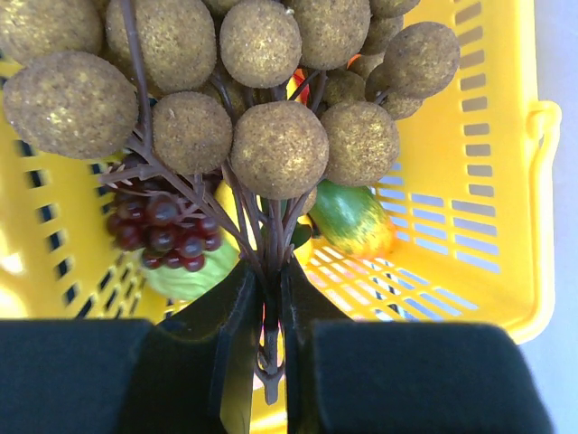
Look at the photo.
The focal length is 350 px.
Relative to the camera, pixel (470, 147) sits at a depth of 10.6 in.
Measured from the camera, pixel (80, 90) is 2.8 in away.
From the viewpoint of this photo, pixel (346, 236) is 13.7 in away.
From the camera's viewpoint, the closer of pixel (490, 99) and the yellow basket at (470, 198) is pixel (490, 99).
